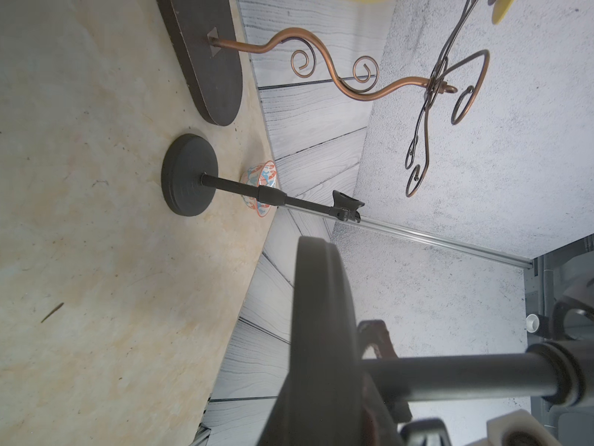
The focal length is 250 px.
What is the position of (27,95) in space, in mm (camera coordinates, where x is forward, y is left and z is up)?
(214, 199, 89)

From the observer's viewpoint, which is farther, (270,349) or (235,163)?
(270,349)

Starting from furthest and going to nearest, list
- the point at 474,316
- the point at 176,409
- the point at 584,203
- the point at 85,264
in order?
the point at 474,316
the point at 584,203
the point at 176,409
the point at 85,264

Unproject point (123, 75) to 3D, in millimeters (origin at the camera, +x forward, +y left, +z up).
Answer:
(280, 172, 138)

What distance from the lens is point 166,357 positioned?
0.448 metres

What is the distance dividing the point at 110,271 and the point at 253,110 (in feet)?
1.295

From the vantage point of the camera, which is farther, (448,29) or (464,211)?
(464,211)

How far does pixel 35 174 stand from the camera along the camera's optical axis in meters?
0.227

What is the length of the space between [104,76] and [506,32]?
21.35 inches

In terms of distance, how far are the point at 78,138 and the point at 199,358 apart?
0.477 meters

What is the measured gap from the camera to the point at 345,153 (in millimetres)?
689

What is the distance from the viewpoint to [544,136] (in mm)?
474

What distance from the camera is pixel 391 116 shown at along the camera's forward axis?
0.555 meters

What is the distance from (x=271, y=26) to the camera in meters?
0.475

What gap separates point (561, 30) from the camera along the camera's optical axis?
350 mm

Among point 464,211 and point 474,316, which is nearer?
point 464,211

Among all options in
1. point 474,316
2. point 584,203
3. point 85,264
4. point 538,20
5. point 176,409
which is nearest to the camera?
point 85,264

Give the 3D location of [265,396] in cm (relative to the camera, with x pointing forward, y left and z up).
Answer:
(74.6, 9.1, -49.4)

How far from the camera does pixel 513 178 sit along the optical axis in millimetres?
578

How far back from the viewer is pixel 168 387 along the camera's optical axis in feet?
1.550

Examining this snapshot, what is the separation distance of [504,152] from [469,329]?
0.556m

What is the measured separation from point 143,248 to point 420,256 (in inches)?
33.64

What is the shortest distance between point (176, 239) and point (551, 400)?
0.441 meters
